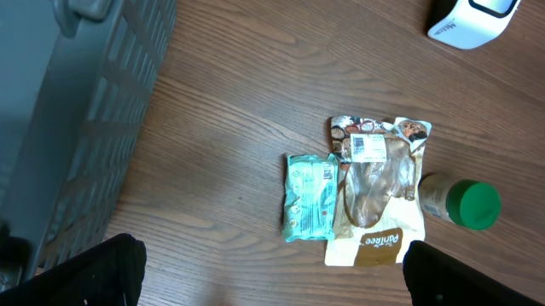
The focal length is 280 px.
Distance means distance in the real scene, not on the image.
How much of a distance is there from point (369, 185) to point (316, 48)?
21.1 cm

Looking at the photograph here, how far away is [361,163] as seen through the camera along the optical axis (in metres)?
0.385

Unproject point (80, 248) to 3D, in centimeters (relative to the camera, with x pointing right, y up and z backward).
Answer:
(-16.1, -8.0, -23.1)

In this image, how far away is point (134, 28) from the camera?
17.7 centimetres

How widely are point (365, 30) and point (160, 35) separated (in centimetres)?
29.5

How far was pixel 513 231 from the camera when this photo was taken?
0.487 metres

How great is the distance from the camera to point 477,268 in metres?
0.476

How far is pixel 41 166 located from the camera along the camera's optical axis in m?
0.133

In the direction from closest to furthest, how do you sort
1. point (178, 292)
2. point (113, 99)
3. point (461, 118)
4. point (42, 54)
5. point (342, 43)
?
point (113, 99) → point (42, 54) → point (178, 292) → point (342, 43) → point (461, 118)

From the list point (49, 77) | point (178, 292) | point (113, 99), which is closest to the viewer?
point (49, 77)

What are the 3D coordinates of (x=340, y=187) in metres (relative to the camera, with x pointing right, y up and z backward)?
(0.097, -0.050, -0.396)

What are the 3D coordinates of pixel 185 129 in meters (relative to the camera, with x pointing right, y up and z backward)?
(-0.116, 0.031, -0.369)

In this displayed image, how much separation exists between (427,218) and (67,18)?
50.5cm

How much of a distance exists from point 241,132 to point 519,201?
506 mm

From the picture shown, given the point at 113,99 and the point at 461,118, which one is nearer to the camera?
the point at 113,99

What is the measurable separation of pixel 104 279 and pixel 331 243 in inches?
14.42

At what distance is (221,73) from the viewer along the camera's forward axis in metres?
0.374

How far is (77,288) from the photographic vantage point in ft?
0.219

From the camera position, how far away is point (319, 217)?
0.379m

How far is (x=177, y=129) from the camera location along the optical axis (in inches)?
14.46

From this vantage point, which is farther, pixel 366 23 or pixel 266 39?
pixel 366 23

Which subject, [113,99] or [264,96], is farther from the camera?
[264,96]

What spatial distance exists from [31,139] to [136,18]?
0.310 feet
